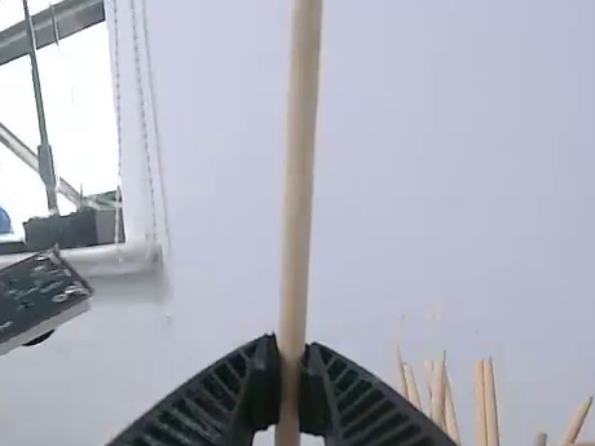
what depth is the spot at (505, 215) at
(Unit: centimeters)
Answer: 48.8cm.
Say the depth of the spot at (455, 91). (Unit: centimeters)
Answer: 50.8cm.
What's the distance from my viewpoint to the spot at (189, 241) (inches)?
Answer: 27.5in.
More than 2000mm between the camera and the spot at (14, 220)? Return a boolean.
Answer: False
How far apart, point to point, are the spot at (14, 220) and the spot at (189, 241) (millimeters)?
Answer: 612mm.
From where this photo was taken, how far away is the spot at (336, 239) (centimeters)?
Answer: 58.0cm.
